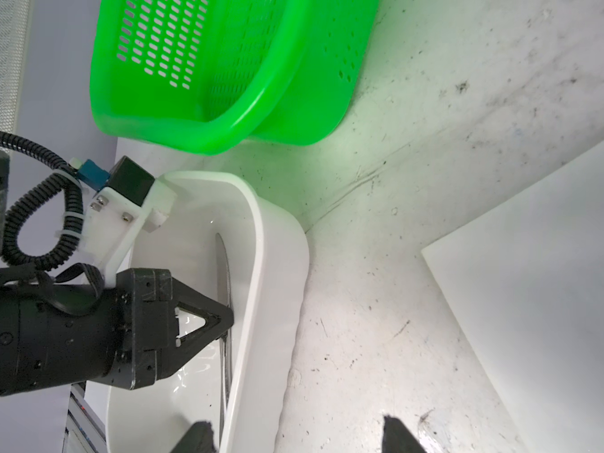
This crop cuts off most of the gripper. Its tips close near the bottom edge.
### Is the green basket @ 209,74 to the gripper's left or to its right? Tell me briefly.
Left, as far as I can tell.

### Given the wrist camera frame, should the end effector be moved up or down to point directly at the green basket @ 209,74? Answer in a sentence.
I'd say up.

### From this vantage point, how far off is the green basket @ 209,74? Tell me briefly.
31.7 centimeters from the camera.

